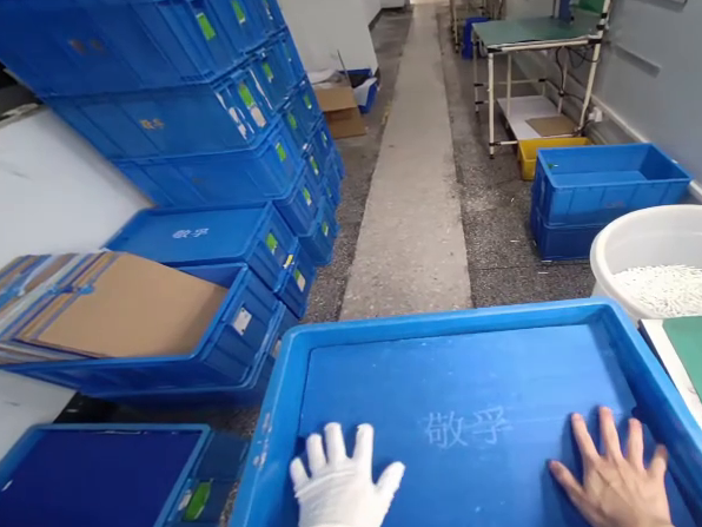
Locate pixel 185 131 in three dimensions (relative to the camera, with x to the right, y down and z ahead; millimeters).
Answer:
(-509, -564, 1369)

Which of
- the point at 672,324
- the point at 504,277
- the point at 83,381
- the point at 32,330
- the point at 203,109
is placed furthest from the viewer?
the point at 504,277

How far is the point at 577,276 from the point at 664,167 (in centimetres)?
76.7

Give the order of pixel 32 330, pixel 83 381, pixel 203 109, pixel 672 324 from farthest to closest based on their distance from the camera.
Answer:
pixel 83 381 → pixel 203 109 → pixel 32 330 → pixel 672 324

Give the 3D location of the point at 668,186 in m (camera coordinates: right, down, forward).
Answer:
(1.197, -0.386, 1.180)

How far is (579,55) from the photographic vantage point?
6.224ft

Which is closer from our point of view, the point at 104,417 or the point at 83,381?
the point at 83,381

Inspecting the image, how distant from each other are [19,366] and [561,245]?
1897 mm

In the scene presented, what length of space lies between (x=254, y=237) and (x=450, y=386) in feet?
3.52

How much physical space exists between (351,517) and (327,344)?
28.9 centimetres

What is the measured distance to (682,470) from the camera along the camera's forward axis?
0.40m

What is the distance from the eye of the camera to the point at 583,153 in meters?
1.46

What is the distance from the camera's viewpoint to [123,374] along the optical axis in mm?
1316

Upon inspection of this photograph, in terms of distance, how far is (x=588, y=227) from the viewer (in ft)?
4.70

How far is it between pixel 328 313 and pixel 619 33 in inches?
91.26

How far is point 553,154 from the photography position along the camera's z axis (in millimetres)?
1459

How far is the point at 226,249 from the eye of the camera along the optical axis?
1451 mm

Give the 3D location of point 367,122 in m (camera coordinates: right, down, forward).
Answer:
(0.147, -1.570, 3.182)

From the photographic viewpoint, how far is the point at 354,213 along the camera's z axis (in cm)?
230.6

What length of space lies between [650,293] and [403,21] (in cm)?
879.6

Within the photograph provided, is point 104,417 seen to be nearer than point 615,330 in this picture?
No

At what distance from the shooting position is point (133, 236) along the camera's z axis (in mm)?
1615

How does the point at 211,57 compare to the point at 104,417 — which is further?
the point at 104,417
